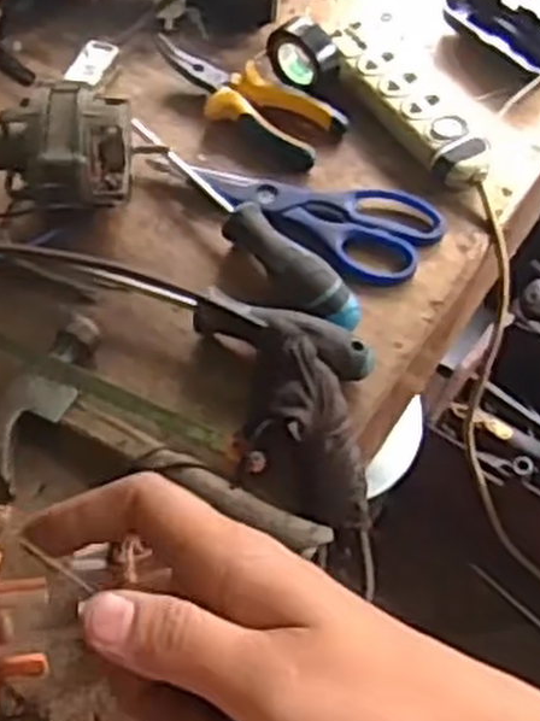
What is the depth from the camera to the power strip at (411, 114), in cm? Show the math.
Opposite edges: (343, 26), (484, 179)
Real size across the line of sight ≈ 15.5 cm
Size in pixels = √((484 - 343)² + (179 - 26)²) = 208 px
Focal length ≈ 960 px
Distance from the camera = focal length × real size / size in pixels = 960 × 15.5 / 208 = 71.5 cm
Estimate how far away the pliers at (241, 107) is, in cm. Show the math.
Opposite edges: (159, 36), (341, 138)
Real size across the line of sight ≈ 15.7 cm
Size in pixels = √((341 - 159)² + (138 - 36)²) = 209 px
Distance from the camera = focal length × real size / size in pixels = 960 × 15.7 / 209 = 72.1 cm
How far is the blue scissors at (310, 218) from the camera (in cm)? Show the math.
Opposite edges: (165, 167), (440, 214)
Real size across the line of sight ≈ 19.6 cm
Size in pixels = √((440 - 165)² + (214 - 167)²) = 279 px
Distance from the camera = focal length × real size / size in pixels = 960 × 19.6 / 279 = 67.4 cm
